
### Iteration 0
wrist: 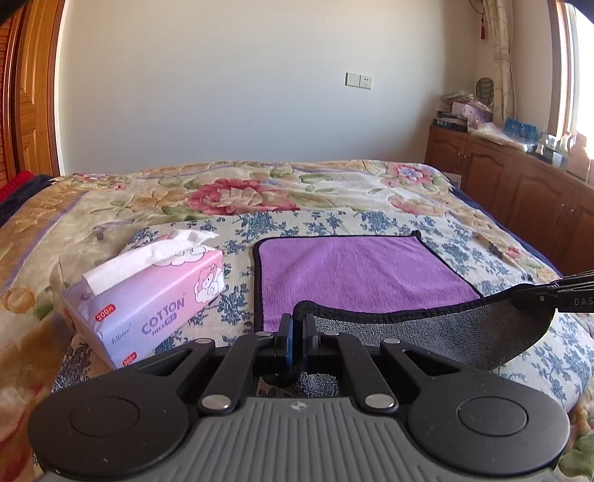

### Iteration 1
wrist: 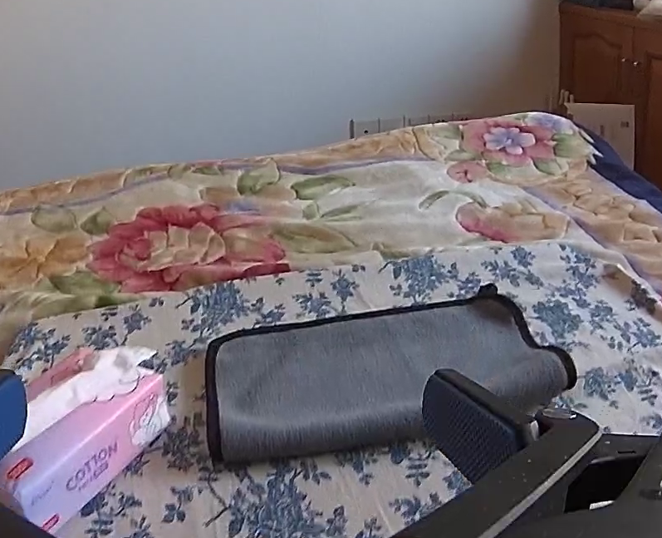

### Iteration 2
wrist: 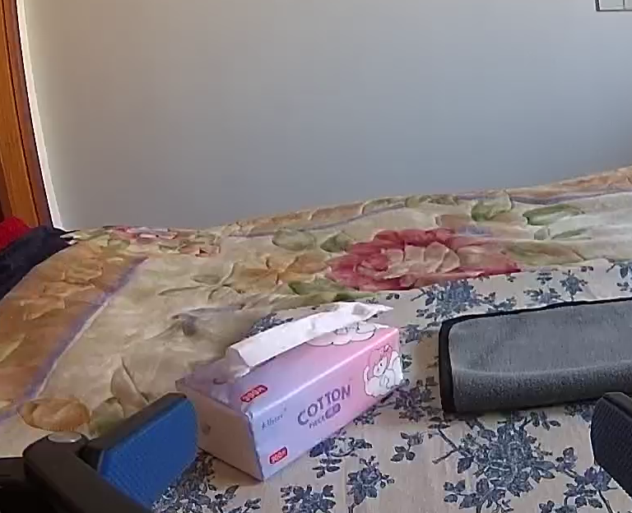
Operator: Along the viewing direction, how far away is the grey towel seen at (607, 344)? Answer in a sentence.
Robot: Looking through the camera, the grey towel seen at (607, 344) is about 48.3cm away.
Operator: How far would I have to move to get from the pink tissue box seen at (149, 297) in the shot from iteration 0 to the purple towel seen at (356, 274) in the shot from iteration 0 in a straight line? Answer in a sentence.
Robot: The pink tissue box seen at (149, 297) in the shot from iteration 0 and the purple towel seen at (356, 274) in the shot from iteration 0 sit about 24.8cm from each other.
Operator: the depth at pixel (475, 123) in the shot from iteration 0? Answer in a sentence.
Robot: Seen from the camera, pixel (475, 123) in the shot from iteration 0 lies at a depth of 132.3cm.
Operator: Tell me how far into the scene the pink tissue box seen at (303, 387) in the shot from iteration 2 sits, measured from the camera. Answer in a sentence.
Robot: The pink tissue box seen at (303, 387) in the shot from iteration 2 sits 41.3cm from the camera.
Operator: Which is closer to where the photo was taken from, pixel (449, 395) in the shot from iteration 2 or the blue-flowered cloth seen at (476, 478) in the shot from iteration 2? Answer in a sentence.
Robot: Looking at pixel (449, 395) in the shot from iteration 2 and the blue-flowered cloth seen at (476, 478) in the shot from iteration 2, what sits nearer the lens is the blue-flowered cloth seen at (476, 478) in the shot from iteration 2.
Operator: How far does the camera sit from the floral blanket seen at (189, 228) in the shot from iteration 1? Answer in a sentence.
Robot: The camera sees the floral blanket seen at (189, 228) in the shot from iteration 1 at a depth of 87.9cm.
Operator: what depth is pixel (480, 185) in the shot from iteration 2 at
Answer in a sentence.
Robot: The distance between the lens and pixel (480, 185) in the shot from iteration 2 is 184.1cm.
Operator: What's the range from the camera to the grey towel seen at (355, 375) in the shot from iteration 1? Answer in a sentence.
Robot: The distance between the lens and the grey towel seen at (355, 375) in the shot from iteration 1 is 52.9cm.
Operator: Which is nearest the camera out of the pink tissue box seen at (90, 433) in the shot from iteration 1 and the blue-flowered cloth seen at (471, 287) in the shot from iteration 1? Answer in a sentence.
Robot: Between the pink tissue box seen at (90, 433) in the shot from iteration 1 and the blue-flowered cloth seen at (471, 287) in the shot from iteration 1, the one closer to the camera is the pink tissue box.
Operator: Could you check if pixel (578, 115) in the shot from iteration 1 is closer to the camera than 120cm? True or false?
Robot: False
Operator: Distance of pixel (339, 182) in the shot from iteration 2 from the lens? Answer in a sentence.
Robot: Pixel (339, 182) in the shot from iteration 2 sits 190.3cm from the camera.
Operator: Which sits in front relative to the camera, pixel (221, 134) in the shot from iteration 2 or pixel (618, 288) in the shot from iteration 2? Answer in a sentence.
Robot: Of pixel (221, 134) in the shot from iteration 2 and pixel (618, 288) in the shot from iteration 2, the lower depth value goes to pixel (618, 288) in the shot from iteration 2.
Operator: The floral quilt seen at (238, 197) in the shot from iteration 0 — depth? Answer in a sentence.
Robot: The camera sees the floral quilt seen at (238, 197) in the shot from iteration 0 at a depth of 66.1cm.
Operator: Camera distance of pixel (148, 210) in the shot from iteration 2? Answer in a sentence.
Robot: Seen from the camera, pixel (148, 210) in the shot from iteration 2 lies at a depth of 201.9cm.
